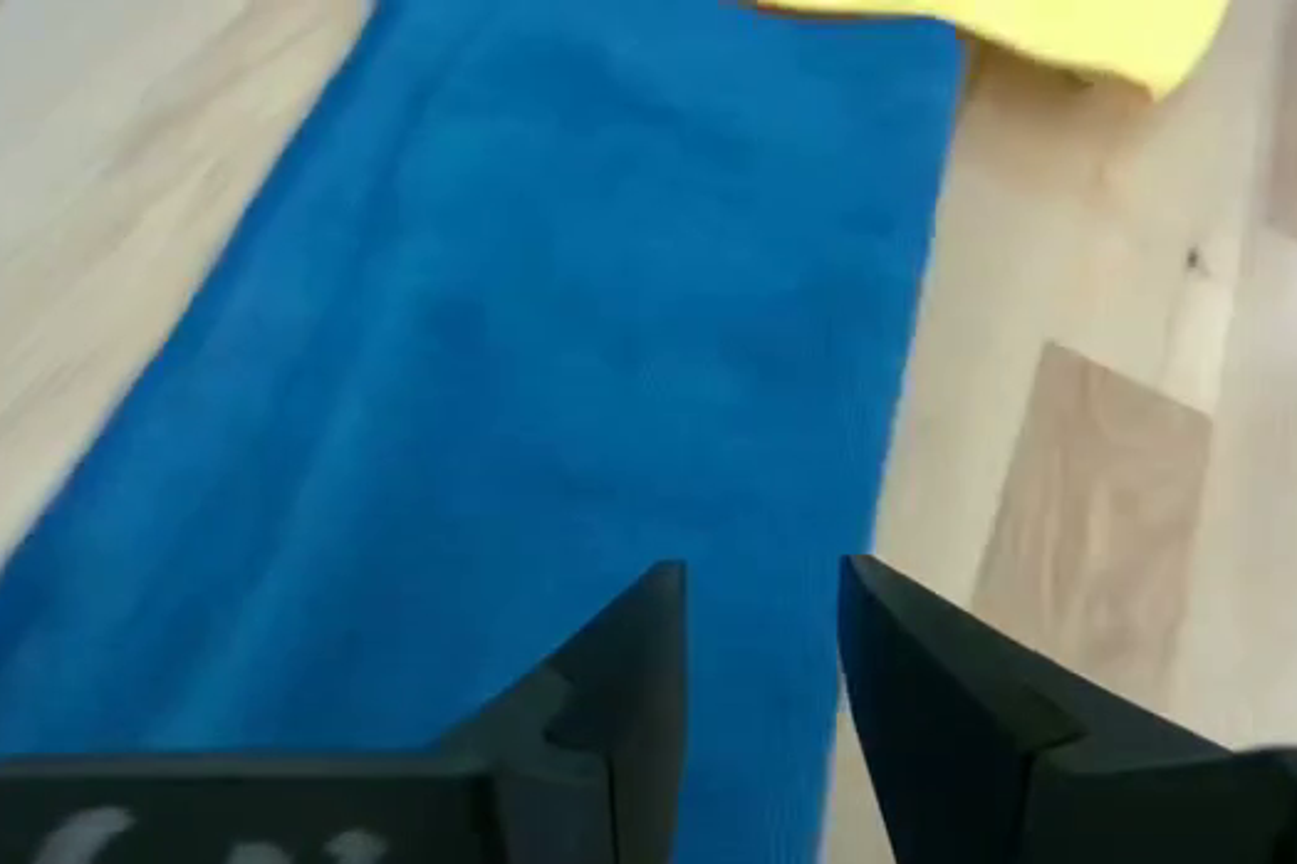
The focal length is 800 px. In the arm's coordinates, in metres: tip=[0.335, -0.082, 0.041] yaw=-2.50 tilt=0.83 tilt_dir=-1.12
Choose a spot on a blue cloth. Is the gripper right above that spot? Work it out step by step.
Blue cloth: pixel (521, 375)
Spot straight below the gripper: (680, 675)
Error right in the image ≈ -0.037 m
Error up in the image ≈ 0.065 m
Image right, in the arm's axes = (cos(yaw), sin(yaw)) = (cos(-2.50), sin(-2.50)) = (-0.801, -0.598)
Image up, in the arm's axes = (-sin(yaw), cos(yaw)) = (0.598, -0.801)
Move = error right × image right + error up × image up = -0.037 × (-0.801, -0.598) + 0.065 × (0.598, -0.801) = (0.069, -0.030) m
Target = tip + move = (0.335, -0.082) + (0.069, -0.030) = (0.404, -0.112) m
Length of the move = √(0.069² + (-0.030)²) = 0.075 m
Lined up (within 0.02 m)? 0.075 ≥ 0.02, so no
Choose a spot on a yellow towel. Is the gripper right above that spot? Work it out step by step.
Yellow towel: pixel (1132, 38)
Spot straight below the gripper: (680, 675)
Error right in the image ≈ 0.132 m
Error up in the image ≈ 0.185 m
Image right, in the arm's axes = (cos(yaw), sin(yaw)) = (cos(-2.50), sin(-2.50)) = (-0.801, -0.598)
Image up, in the arm's axes = (-sin(yaw), cos(yaw)) = (0.598, -0.801)
Move = error right × image right + error up × image up = 0.132 × (-0.801, -0.598) + 0.185 × (0.598, -0.801) = (0.005, -0.227) m
Target = tip + move = (0.335, -0.082) + (0.005, -0.227) = (0.340, -0.309) m
Length of the move = √(0.005² + (-0.227)²) = 0.227 m
Lined up (within 0.02 m)? 0.227 ≥ 0.02, so no
